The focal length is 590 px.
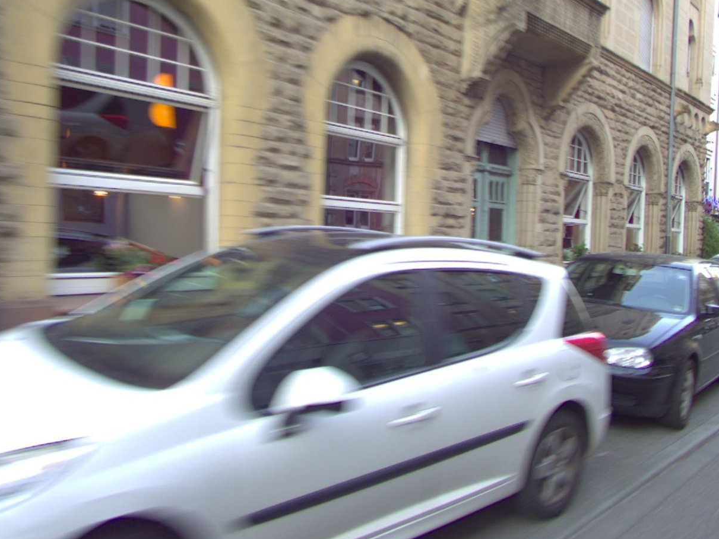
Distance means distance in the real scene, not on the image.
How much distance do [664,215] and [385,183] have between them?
1025 centimetres

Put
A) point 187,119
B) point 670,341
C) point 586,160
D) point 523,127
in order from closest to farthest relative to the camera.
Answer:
point 670,341, point 187,119, point 523,127, point 586,160

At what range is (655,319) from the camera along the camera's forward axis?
17.7 feet

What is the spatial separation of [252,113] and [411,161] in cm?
300

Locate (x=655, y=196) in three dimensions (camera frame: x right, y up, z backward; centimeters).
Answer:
(759, 183, -1584)

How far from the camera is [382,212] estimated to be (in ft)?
29.7

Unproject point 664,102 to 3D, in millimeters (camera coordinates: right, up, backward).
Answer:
(7713, 4091, -15560)

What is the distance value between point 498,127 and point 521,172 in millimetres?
1050

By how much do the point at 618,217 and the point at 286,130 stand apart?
975cm

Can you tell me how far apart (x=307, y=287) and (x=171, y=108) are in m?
4.89

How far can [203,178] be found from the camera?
675 centimetres

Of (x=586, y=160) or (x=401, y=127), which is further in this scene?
(x=586, y=160)

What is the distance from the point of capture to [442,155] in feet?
29.0

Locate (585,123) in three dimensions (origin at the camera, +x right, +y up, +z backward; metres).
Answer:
(4.58, 2.89, -12.37)

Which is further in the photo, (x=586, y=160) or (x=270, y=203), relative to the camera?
(x=586, y=160)

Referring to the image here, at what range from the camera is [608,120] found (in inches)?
516

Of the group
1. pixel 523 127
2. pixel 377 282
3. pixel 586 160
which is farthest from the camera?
pixel 586 160

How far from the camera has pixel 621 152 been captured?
45.3ft

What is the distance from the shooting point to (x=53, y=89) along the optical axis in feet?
16.1

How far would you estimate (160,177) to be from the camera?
632 centimetres

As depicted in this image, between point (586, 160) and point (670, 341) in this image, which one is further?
point (586, 160)

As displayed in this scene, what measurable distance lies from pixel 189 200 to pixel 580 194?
10095mm

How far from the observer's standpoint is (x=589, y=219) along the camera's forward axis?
1355 centimetres
